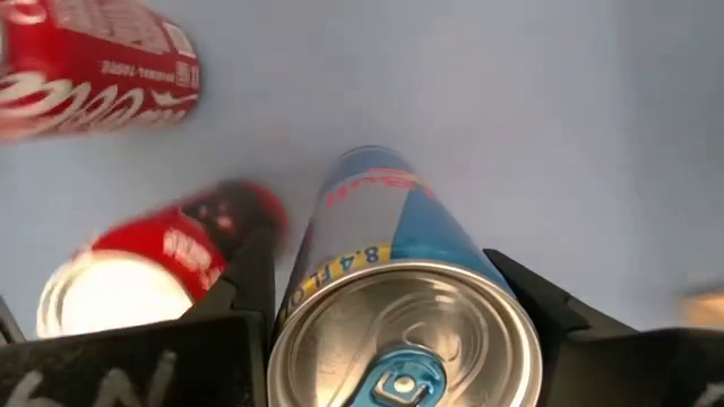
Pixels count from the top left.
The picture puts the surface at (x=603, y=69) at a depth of 20.9 centimeters.
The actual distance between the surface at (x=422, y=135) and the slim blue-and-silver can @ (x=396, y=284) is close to 15.8 centimeters.
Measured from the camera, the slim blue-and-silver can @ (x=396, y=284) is 7.1 centimeters away.
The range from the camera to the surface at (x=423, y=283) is 7.1 centimeters.
